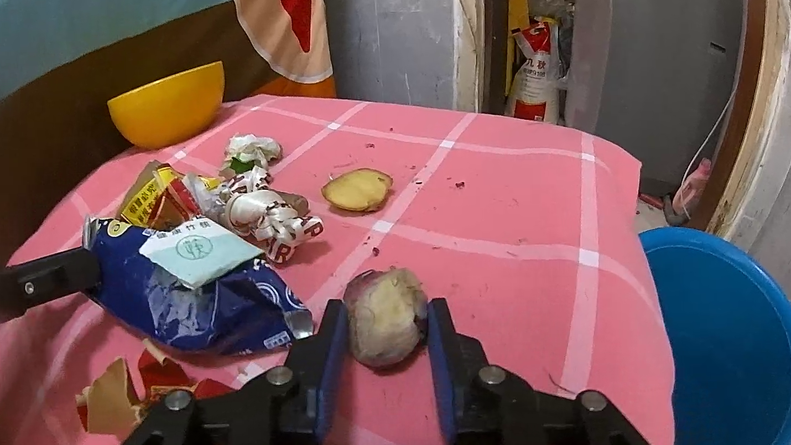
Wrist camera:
### Using clock directions with 12 straight ahead, is the red-and-white wrapper nearer 3 o'clock or 9 o'clock for someone behind the camera facing the same way?
9 o'clock

### After a vertical flip (top swapped with bottom), which half of the image would the red-and-white wrapper be in, left or right?
left

